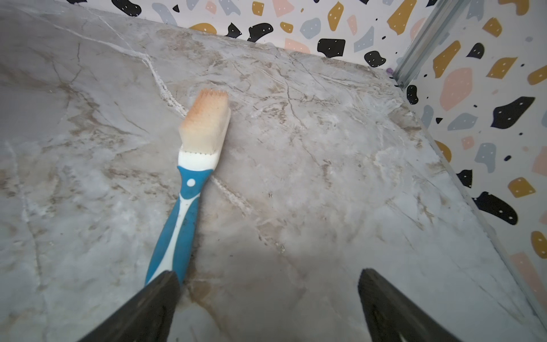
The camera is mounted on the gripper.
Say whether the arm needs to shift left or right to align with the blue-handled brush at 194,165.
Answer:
Left
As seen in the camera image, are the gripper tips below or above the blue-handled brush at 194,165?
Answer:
Below
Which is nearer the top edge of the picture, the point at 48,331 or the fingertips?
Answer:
The fingertips
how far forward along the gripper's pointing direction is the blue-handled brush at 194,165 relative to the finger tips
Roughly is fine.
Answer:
Approx. 8 centimetres
